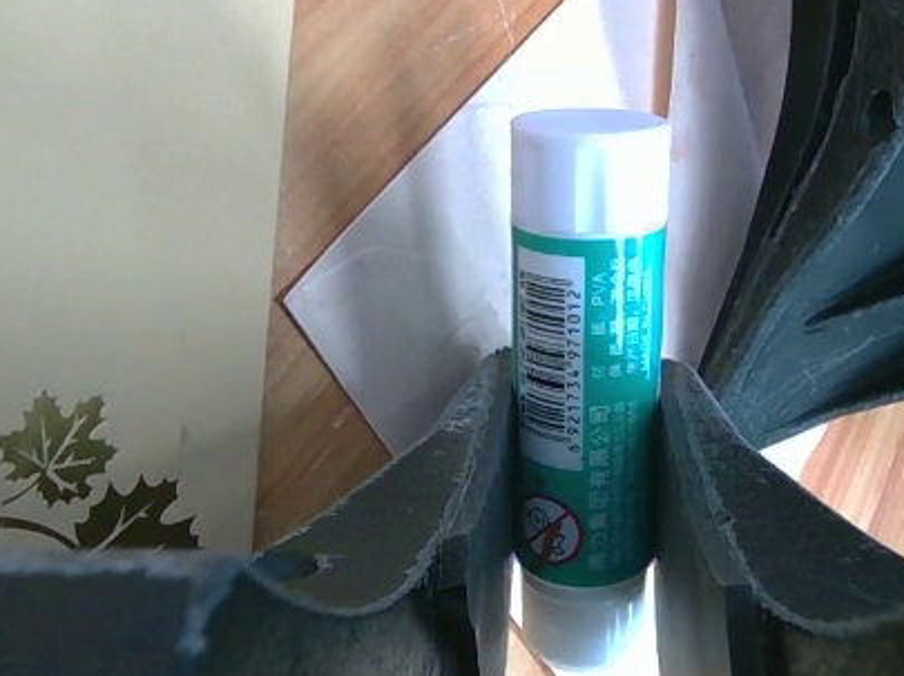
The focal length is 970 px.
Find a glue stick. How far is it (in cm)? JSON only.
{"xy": [590, 155], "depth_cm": 10.8}
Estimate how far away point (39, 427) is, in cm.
9.2
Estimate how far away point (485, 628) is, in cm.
9.4
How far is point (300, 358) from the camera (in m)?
0.12
